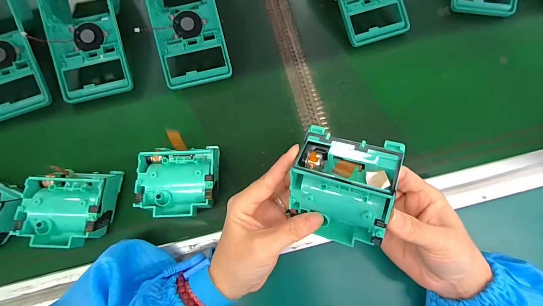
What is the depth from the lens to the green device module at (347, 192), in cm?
22.9
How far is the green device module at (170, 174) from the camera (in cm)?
29.9
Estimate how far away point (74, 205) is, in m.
0.27
